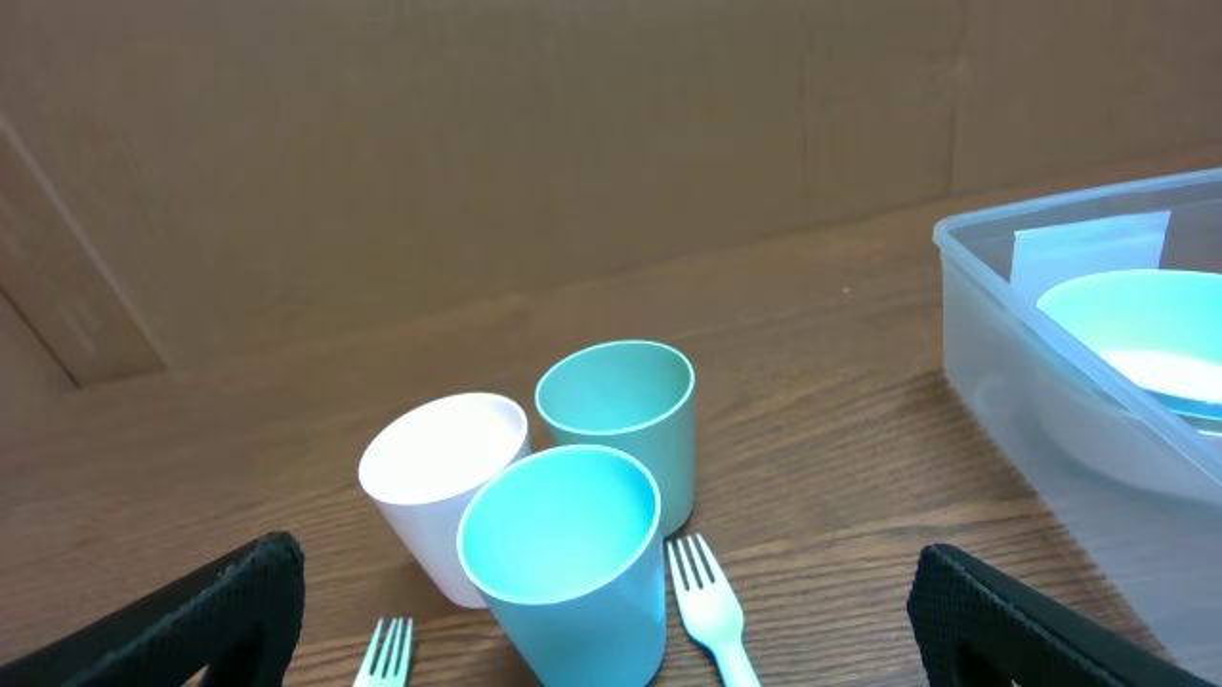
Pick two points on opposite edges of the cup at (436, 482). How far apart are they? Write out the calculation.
Real size ≈ 7.8 cm
Edges: (415, 558), (462, 393)
Size in the image = sqrt((462 - 415)^2 + (558 - 393)^2) = 172 px
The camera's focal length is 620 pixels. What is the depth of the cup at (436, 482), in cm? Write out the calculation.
Distance = focal length * real size / size in the image = 620 * 7.8 / 172 = 28.1 cm
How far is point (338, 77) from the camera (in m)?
0.504
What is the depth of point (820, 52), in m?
0.535
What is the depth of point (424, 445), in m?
0.299
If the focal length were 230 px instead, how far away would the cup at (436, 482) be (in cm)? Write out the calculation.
Distance = focal length * real size / size in the image = 230 * 7.8 / 172 = 10.4 cm
